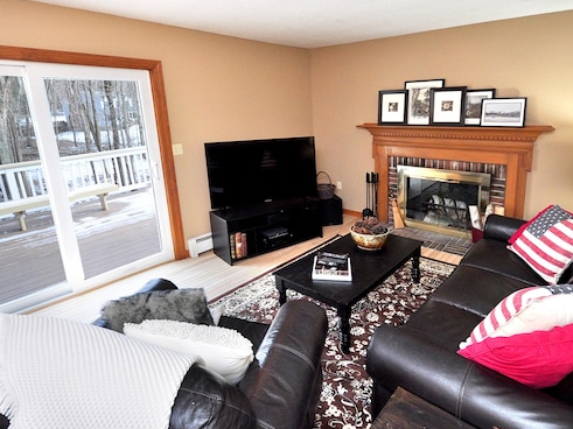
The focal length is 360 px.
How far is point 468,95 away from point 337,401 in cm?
330

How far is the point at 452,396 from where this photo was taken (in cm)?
124

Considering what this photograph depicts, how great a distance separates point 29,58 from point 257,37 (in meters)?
2.25

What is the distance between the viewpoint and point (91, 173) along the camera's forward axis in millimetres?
4947

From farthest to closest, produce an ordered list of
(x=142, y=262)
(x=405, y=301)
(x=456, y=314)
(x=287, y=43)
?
1. (x=287, y=43)
2. (x=142, y=262)
3. (x=405, y=301)
4. (x=456, y=314)

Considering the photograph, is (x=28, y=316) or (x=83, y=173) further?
(x=83, y=173)

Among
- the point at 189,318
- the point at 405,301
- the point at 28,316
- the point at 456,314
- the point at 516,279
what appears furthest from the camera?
the point at 405,301

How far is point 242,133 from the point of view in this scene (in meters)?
4.23

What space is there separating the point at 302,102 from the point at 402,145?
1.52 m

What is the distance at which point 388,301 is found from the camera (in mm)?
2837

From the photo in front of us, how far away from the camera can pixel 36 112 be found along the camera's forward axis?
2.73 meters

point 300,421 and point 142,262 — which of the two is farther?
point 142,262

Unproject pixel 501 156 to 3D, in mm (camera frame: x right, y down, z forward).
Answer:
(2174, -587, 3679)

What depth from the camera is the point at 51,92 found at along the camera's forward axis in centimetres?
289

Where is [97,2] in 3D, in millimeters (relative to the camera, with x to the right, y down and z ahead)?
(-1399, -1566, 2628)

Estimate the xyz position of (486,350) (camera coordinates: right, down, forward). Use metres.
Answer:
(0.69, 0.47, 1.26)

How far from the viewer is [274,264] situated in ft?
12.1

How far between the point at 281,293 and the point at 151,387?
5.82ft

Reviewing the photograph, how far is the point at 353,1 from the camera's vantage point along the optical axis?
276 centimetres

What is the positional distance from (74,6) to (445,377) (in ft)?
11.1

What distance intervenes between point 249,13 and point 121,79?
1.28 m

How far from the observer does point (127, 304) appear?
4.63ft

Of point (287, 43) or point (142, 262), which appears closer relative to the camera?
point (142, 262)
